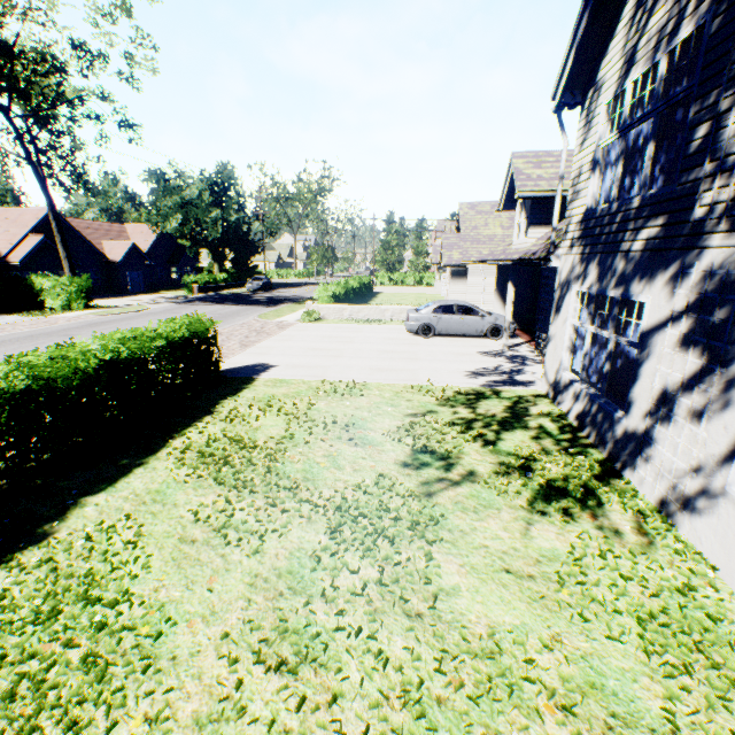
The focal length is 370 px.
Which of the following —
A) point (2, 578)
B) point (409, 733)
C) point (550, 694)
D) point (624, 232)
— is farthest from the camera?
point (624, 232)

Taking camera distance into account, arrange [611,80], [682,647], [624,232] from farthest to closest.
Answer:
[611,80] → [624,232] → [682,647]

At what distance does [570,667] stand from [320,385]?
26.0ft

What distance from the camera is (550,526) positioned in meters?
4.85

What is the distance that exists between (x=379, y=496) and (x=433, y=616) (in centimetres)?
196

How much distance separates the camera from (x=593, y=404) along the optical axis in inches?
280

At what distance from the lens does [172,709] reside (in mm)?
2857

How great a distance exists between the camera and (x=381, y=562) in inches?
168

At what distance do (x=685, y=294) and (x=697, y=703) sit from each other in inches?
171

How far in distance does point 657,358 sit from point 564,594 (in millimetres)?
3563

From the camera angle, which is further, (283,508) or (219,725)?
(283,508)

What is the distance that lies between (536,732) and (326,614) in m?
1.90

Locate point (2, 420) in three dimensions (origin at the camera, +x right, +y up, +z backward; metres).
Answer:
(-5.17, -0.76, -5.21)

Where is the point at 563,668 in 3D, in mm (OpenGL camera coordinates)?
(1679, -2584, -3150)

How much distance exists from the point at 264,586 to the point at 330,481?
2017mm

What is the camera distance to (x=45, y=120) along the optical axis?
2067 centimetres

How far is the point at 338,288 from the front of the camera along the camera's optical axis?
23.2 meters

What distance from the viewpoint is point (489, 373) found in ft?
37.4

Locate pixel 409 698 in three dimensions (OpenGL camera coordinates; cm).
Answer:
(33, -259, -287)

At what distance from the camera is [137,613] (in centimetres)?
363

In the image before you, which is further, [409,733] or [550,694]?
[550,694]

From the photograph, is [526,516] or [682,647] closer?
[682,647]

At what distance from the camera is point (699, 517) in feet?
14.4
